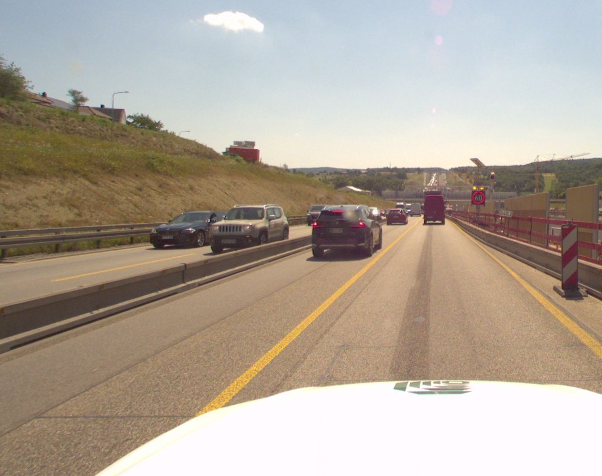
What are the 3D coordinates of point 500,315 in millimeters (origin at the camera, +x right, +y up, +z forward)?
(2771, -1091, 6070)

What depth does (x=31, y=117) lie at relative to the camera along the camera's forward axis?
164 feet

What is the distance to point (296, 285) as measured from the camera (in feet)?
31.7

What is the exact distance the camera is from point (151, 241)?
23990mm

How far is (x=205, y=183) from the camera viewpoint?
48610mm

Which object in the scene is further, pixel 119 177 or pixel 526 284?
pixel 119 177

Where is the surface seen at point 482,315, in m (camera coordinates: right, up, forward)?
(2.56, -1.10, 6.21)

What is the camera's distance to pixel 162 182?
40.3 m

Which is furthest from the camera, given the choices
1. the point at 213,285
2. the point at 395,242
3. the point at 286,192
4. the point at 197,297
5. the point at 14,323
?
the point at 286,192

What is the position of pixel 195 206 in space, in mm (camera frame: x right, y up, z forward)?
(-7628, 2552, 39852)

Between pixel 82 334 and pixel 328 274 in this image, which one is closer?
pixel 82 334

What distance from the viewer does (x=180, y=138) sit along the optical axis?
7640 cm

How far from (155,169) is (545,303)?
39.1m

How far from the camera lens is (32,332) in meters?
6.50

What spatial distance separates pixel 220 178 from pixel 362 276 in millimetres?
46061

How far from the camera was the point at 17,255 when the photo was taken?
17.7 m

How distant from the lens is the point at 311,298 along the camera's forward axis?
814 centimetres

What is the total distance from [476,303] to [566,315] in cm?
145

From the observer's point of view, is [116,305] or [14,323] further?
[116,305]

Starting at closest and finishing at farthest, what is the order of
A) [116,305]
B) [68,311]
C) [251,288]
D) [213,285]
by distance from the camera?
[68,311], [116,305], [251,288], [213,285]

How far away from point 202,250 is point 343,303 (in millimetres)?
12283

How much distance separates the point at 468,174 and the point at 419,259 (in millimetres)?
35313

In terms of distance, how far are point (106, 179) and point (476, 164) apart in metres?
31.5
